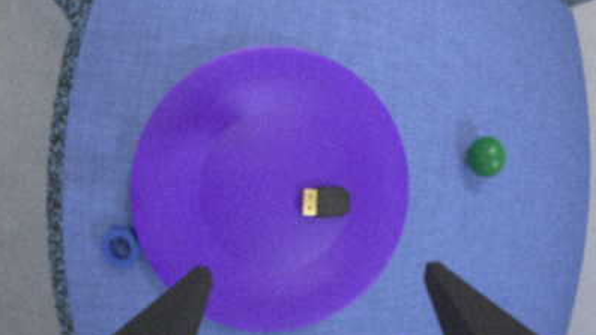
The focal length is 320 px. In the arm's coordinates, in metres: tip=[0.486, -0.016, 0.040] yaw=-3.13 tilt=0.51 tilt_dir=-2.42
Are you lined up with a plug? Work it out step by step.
Plug: pixel (326, 202)
Going straight down, the gripper lands at: (269, 236)
Error right in the picture ≈ 0.040 m
Error up in the picture ≈ 0.025 m
Picture right, in the arm's axes = (cos(yaw), sin(yaw)) = (cos(-3.13), sin(-3.13)) = (-1.000, -0.012)
Picture up, in the arm's axes = (-sin(yaw), cos(yaw)) = (0.012, -1.000)
Move = error right * picture right + error up * picture up = 0.040 * (-1.000, -0.012) + 0.025 * (0.012, -1.000) = (-0.040, -0.025) m
New position = tip + move = (0.486, -0.016) + (-0.040, -0.025) = (0.446, -0.041) m
Length of the move = sqrt((-0.040)^2 + (-0.025)^2) = 0.047 m
Lined up (within 0.02 m)? 0.047 >= 0.02, so no
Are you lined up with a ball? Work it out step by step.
Ball: pixel (487, 156)
Going straight down, the gripper lands at: (269, 236)
Error right in the picture ≈ 0.203 m
Error up in the picture ≈ 0.052 m
Picture right, in the arm's axes = (cos(yaw), sin(yaw)) = (cos(-3.13), sin(-3.13)) = (-1.000, -0.012)
Picture up, in the arm's axes = (-sin(yaw), cos(yaw)) = (0.012, -1.000)
Move = error right * picture right + error up * picture up = 0.203 * (-1.000, -0.012) + 0.052 * (0.012, -1.000) = (-0.202, -0.054) m
New position = tip + move = (0.486, -0.016) + (-0.202, -0.054) = (0.284, -0.070) m
Length of the move = sqrt((-0.202)^2 + (-0.054)^2) = 0.209 m
Lined up (within 0.02 m)? 0.209 >= 0.02, so no
